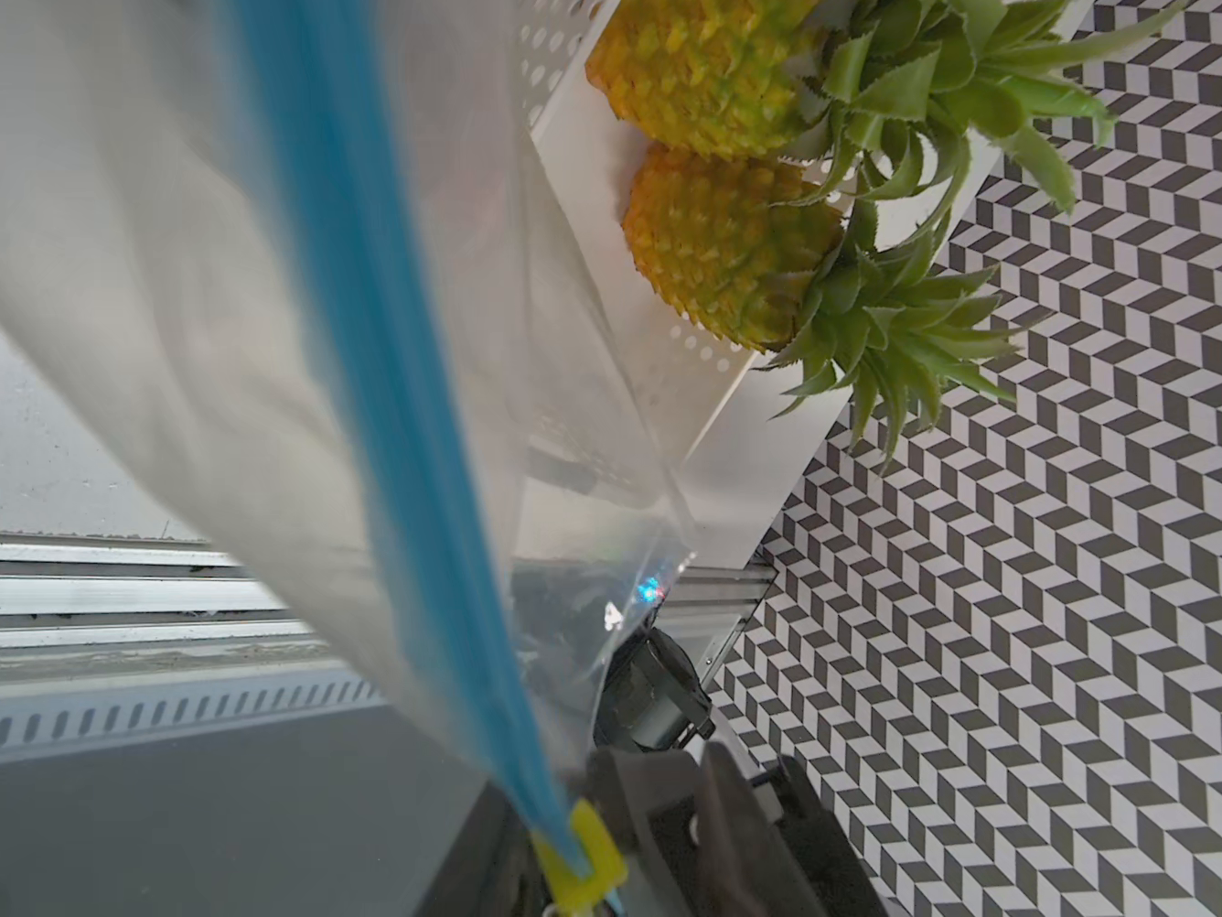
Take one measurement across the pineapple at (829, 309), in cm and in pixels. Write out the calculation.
Real size ≈ 19.5 cm
Edge pixels: (640, 270), (1010, 347)
Size in the image = √((1010 - 640)² + (347 - 270)²) = 378 px
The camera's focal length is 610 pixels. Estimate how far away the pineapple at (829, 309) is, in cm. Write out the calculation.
Distance from the camera = focal length × real size / size in the image = 610 × 19.5 / 378 = 31.5 cm
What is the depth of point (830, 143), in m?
0.246
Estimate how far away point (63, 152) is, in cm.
21.7
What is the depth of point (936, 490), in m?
0.657
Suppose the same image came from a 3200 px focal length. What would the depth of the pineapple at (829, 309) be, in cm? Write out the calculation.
Distance from the camera = focal length × real size / size in the image = 3200 × 19.5 / 378 = 165.1 cm
